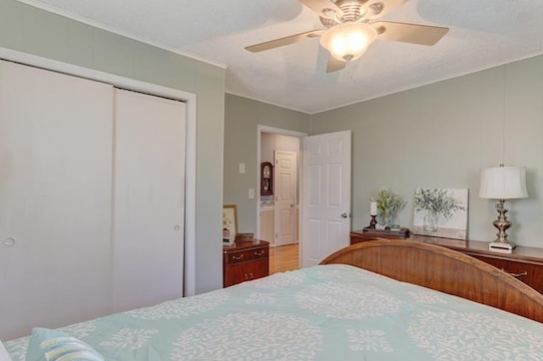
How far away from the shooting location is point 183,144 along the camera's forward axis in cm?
281

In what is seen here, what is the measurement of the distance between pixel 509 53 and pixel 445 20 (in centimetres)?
97

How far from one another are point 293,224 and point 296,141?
191 centimetres

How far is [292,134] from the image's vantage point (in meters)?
4.57

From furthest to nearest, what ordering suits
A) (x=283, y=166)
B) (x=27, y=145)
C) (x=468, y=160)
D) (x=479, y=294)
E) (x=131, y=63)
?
(x=283, y=166), (x=468, y=160), (x=131, y=63), (x=27, y=145), (x=479, y=294)

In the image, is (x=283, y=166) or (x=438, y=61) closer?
(x=438, y=61)

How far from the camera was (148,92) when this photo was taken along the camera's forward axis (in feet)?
8.61

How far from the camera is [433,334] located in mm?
1103

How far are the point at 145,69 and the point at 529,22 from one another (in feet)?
9.10

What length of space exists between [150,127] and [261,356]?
213 cm

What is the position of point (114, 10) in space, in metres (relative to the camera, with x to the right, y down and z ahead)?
(-1.01, -1.10, 2.15)

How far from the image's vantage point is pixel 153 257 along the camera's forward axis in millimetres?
2614

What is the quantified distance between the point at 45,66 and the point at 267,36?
4.84 ft

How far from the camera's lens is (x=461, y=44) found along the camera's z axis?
2450 millimetres

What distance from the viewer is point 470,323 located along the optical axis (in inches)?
46.1

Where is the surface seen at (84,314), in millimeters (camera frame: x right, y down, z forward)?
(-1298, 937, 2247)

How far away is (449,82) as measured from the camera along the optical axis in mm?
3178

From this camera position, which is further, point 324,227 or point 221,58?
point 324,227

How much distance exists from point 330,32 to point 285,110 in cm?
283

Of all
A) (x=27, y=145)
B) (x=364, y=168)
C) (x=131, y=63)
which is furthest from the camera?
(x=364, y=168)

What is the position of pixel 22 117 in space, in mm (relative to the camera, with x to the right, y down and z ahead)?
(-1525, -386, 2048)

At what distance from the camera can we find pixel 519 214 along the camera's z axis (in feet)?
8.72

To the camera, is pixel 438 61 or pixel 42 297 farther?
pixel 438 61
